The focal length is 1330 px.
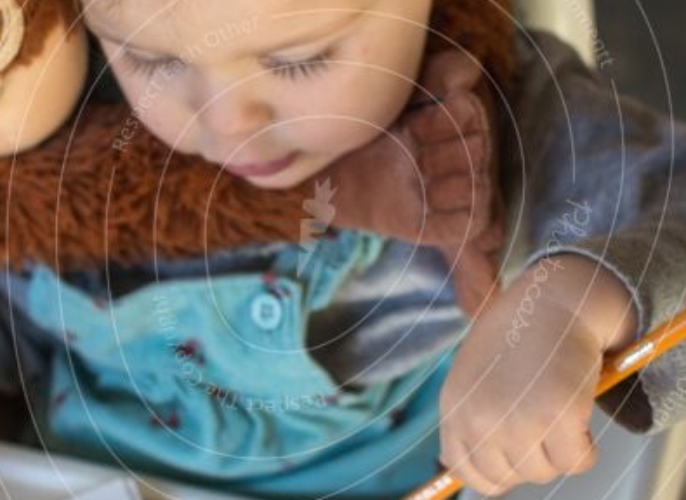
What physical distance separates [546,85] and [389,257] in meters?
0.08

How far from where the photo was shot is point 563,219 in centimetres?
42

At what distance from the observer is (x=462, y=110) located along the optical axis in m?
0.41

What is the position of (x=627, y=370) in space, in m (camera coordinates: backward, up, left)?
(-0.38, -0.03, -0.08)

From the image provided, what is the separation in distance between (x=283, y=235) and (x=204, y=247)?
1.2 inches

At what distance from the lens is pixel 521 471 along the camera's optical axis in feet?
1.30

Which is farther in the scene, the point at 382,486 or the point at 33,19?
the point at 382,486

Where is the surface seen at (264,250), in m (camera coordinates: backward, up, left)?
(-0.45, 0.00, 0.03)

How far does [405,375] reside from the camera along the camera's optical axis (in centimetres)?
46

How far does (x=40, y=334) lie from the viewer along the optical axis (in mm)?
497

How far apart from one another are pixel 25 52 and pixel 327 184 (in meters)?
0.10

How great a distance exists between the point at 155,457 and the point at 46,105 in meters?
0.13

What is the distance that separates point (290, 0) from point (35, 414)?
21cm

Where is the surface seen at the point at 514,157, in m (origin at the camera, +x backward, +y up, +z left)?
(-0.43, 0.03, -0.06)

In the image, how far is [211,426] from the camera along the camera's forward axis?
46 cm

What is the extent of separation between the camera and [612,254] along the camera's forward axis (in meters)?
0.39

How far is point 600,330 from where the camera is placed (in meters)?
0.38

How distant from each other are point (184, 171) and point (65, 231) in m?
0.05

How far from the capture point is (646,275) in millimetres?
386

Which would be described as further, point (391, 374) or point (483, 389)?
point (391, 374)

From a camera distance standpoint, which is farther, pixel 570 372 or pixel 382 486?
pixel 382 486
